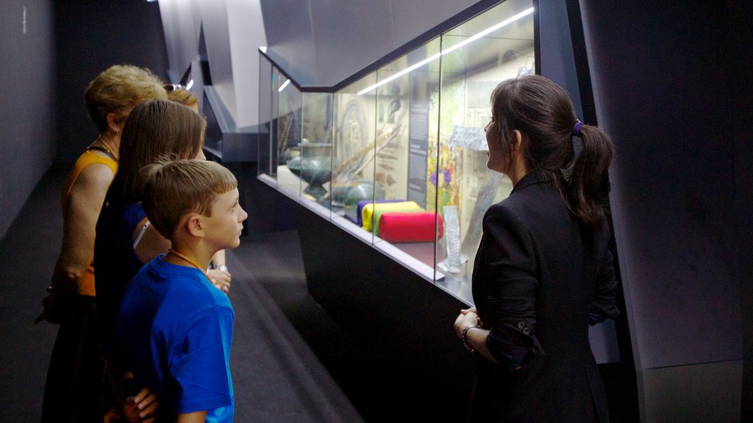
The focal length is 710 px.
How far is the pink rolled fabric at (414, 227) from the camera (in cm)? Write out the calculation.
Opposite edges: (377, 227), (443, 227)
Actual span ≈ 31.6 cm
Span in the image = 443 - 377 = 66 px
Distance from the camera = focal length × actual span / span in the image = 710 × 31.6 / 66 = 339.9 cm
